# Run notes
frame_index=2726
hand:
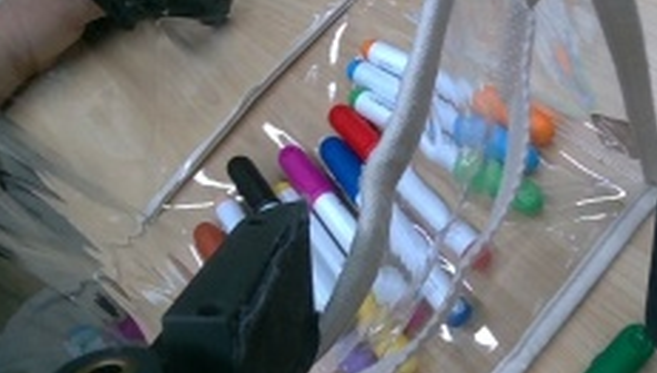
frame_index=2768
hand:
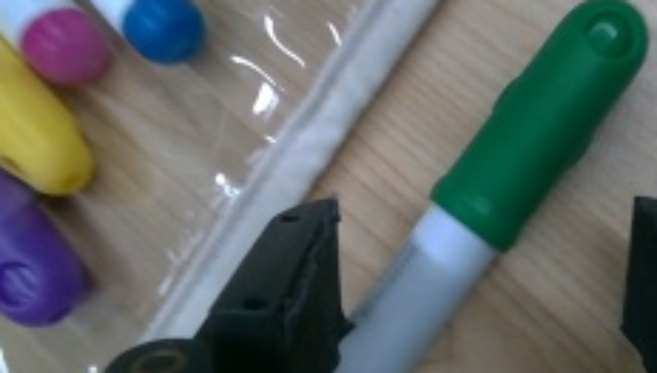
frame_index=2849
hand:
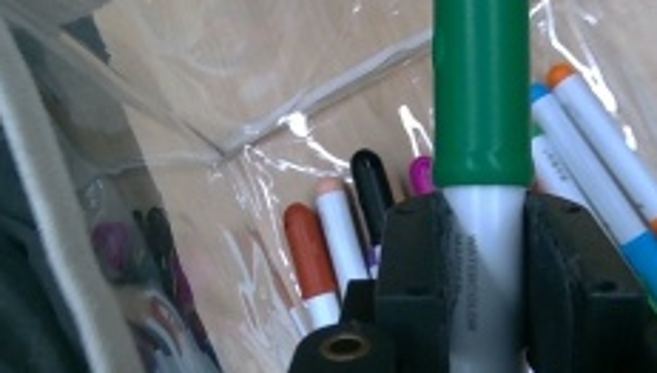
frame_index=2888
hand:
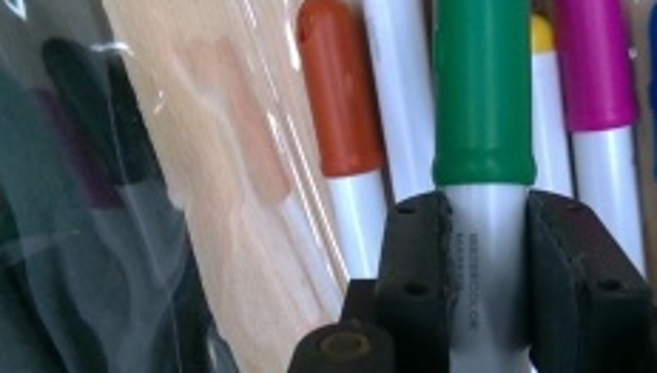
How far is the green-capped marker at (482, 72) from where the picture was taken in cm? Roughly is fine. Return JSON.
{"result_cm": 10}

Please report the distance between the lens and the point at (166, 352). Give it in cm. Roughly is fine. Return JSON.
{"result_cm": 21}

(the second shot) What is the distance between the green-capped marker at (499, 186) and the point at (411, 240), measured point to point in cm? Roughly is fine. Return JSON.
{"result_cm": 2}

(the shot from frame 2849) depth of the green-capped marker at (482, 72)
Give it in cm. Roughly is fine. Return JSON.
{"result_cm": 10}

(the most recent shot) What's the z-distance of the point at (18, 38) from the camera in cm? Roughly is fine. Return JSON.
{"result_cm": 22}

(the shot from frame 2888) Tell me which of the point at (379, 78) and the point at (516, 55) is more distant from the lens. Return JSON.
{"result": "point at (379, 78)"}

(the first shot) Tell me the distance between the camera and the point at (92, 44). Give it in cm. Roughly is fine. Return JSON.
{"result_cm": 52}

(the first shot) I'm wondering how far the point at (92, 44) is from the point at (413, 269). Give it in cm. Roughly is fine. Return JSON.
{"result_cm": 35}

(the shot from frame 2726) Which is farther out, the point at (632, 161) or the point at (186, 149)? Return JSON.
{"result": "point at (186, 149)"}

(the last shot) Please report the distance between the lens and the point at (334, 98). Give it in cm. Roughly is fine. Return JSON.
{"result_cm": 16}

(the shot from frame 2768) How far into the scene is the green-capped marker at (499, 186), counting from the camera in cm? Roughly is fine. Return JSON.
{"result_cm": 10}

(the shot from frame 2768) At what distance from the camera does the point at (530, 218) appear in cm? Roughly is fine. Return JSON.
{"result_cm": 10}

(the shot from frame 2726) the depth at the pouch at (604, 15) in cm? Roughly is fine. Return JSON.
{"result_cm": 17}

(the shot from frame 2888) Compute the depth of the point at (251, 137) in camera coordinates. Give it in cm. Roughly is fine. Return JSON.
{"result_cm": 19}

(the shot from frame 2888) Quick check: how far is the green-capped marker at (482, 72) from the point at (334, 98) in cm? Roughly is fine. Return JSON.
{"result_cm": 6}

